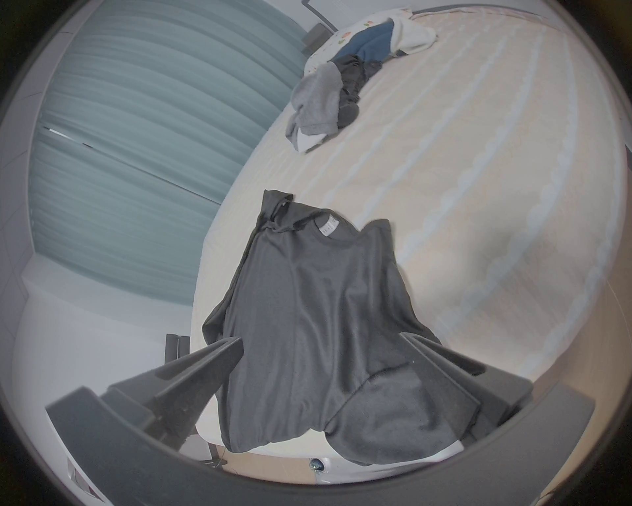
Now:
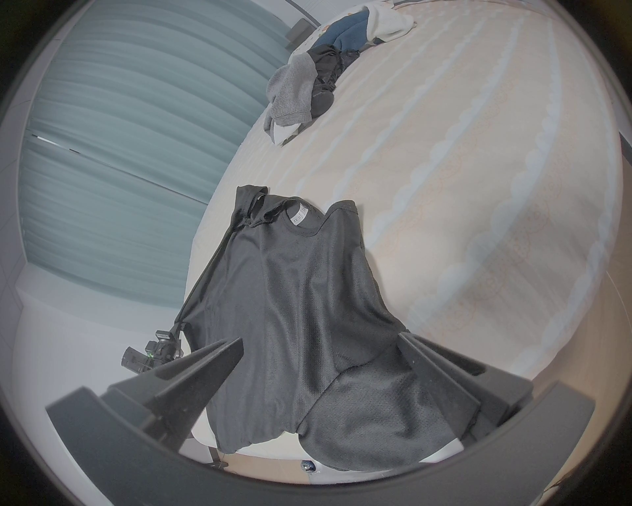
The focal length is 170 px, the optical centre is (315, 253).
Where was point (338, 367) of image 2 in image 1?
[370, 369]
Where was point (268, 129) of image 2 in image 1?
[289, 136]
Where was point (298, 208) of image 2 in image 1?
[327, 218]
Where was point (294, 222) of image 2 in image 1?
[324, 233]
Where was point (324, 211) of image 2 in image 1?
[357, 226]
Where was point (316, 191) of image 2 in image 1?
[347, 204]
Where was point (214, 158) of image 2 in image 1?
[227, 159]
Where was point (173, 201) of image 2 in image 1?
[186, 199]
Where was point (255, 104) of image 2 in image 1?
[270, 107]
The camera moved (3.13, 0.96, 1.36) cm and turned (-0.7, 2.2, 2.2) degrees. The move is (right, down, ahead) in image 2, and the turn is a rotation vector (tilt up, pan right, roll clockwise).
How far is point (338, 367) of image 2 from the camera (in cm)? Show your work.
In image 1: (370, 369)
Lens distortion: too large to triangulate
Estimated depth ≈ 11.9 cm
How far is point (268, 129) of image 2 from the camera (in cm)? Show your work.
In image 1: (289, 136)
Lens distortion: too large to triangulate
Estimated depth ≈ 41.0 cm
